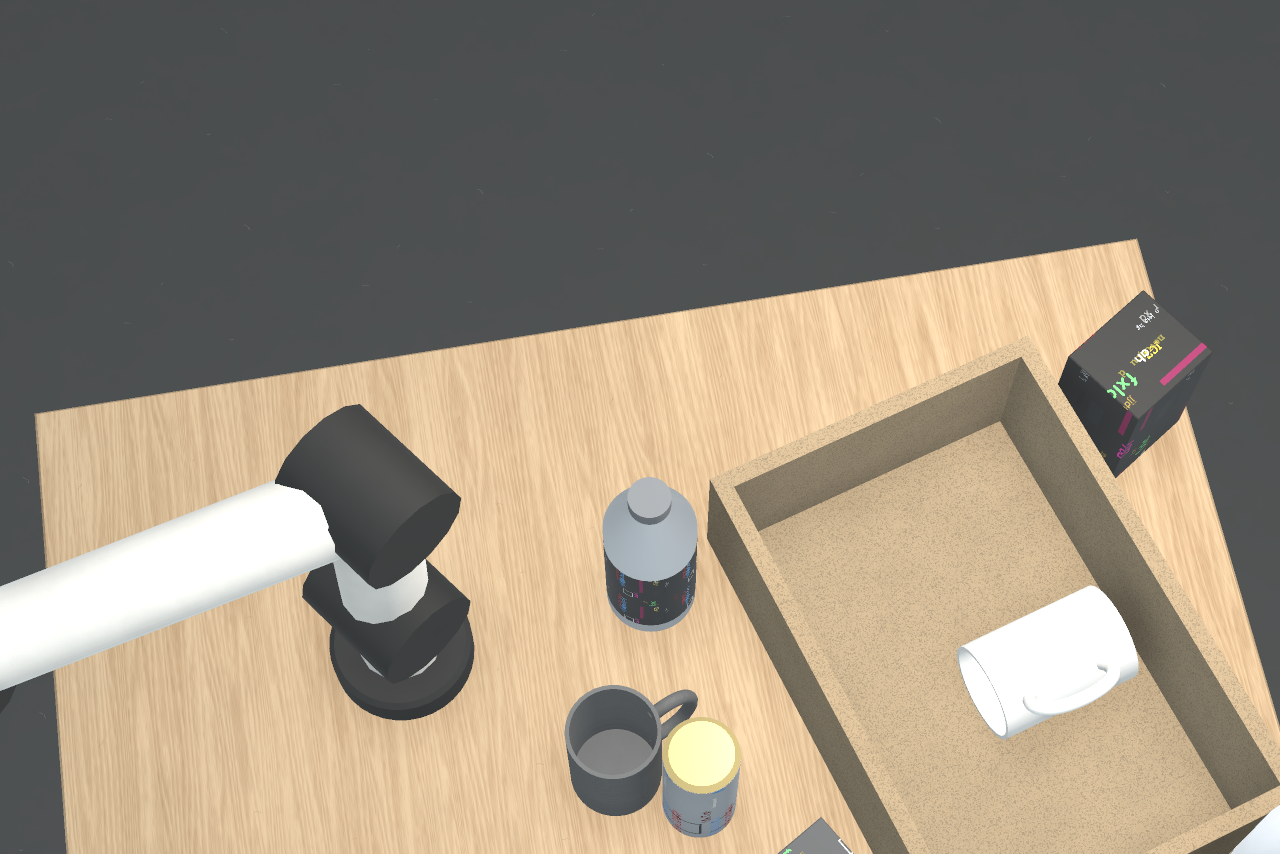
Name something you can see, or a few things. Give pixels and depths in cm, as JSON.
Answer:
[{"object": "box", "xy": [1133, 379], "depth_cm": 166.2}]

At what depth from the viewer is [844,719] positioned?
1569 millimetres

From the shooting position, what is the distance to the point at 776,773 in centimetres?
167.7

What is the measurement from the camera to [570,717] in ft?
5.211

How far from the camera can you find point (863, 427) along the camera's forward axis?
1.655 meters

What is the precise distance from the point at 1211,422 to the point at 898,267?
379 mm

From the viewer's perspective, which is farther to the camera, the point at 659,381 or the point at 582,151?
the point at 582,151

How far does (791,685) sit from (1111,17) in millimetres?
1286

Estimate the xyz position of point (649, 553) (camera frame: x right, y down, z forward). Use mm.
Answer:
(7, 88, 1591)

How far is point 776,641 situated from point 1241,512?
3.107ft

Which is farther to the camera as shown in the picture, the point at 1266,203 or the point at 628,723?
the point at 1266,203

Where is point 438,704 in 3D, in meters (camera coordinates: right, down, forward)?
(-0.148, 0.203, 1.683)

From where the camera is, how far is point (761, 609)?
1.663 meters

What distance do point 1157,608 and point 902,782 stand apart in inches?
8.76

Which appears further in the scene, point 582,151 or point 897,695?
point 582,151

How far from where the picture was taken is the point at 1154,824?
5.434 ft

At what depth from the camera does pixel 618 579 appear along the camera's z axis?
1.642 m

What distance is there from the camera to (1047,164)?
2.607 metres
